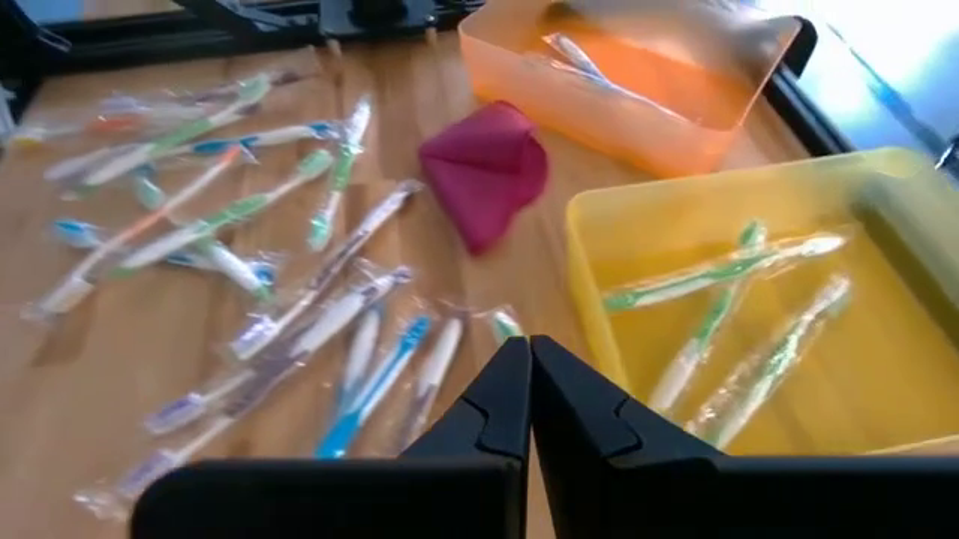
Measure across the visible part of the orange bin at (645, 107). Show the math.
Physical size ~ 27.4 cm
Edges: (474, 88), (761, 88)
Apparent size = 761 - 474 = 287 px
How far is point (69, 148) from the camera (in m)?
0.439
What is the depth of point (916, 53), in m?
1.924
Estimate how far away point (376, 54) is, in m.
0.520
